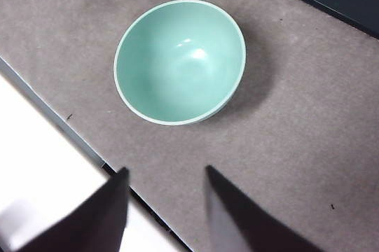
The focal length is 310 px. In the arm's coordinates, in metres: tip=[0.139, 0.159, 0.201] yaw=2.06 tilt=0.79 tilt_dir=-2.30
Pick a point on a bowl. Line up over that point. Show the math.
Bowl: at (180, 60)
Going straight down, the gripper lands at: (230, 201)
Gap right in the image: about -0.042 m
Gap up in the image: about 0.142 m
Image right, in the arm's axes = (cos(yaw), sin(yaw)) = (cos(2.06), sin(2.06)) = (-0.470, 0.883)
Image up, in the arm's axes = (-sin(yaw), cos(yaw)) = (-0.883, -0.470)
Move = gap right * image right + gap up * image up = -0.042 * (-0.470, 0.883) + 0.142 * (-0.883, -0.470) = (-0.106, -0.104) m
Goal = tip + move = (0.139, 0.159) + (-0.106, -0.104) = (0.033, 0.055) m
Distance to move = sqrt((-0.106)^2 + (-0.104)^2) = 0.148 m
Lined up before moving (within 0.02 m)? 0.148 >= 0.02, so no
